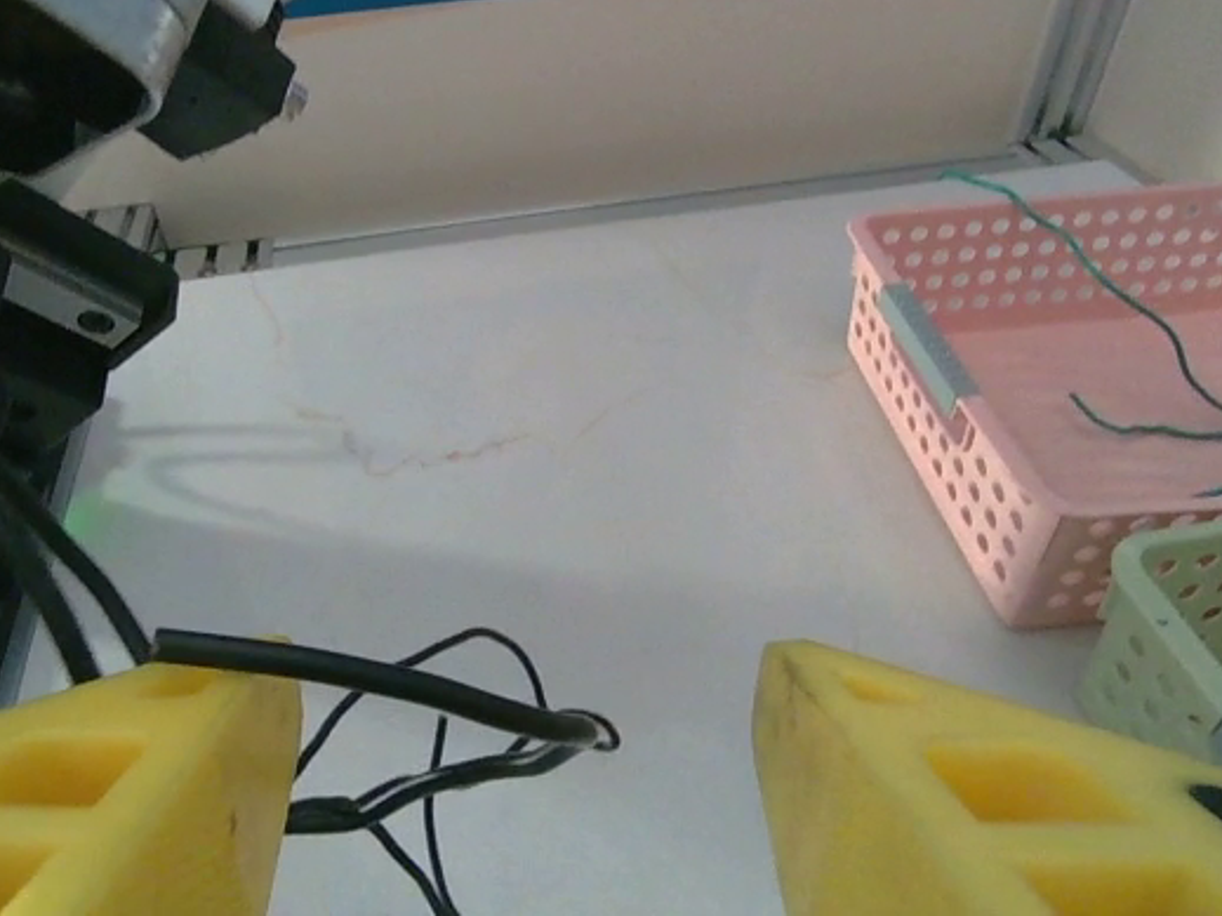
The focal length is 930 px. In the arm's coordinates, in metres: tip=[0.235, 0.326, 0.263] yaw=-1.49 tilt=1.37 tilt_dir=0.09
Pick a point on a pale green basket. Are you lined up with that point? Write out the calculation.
Pale green basket: at (1190, 587)
Going straight down, the gripper lands: below the picture
Offset right in the picture ≈ 0.233 m
Offset up in the picture ≈ 0.155 m
Picture right, in the arm's axes = (cos(yaw), sin(yaw)) = (cos(-1.49), sin(-1.49)) = (0.081, -0.997)
Picture up, in the arm's axes = (-sin(yaw), cos(yaw)) = (0.997, 0.081)
Move = offset right × picture right + offset up × picture up = 0.233 × (0.081, -0.997) + 0.155 × (0.997, 0.081) = (0.173, -0.220) m
Goal = tip + move = (0.235, 0.326) + (0.173, -0.220) = (0.408, 0.106) m
Length of the move = √(0.173² + (-0.220)²) = 0.280 m
Lined up (within 0.02 m)? 0.280 ≥ 0.02, so no
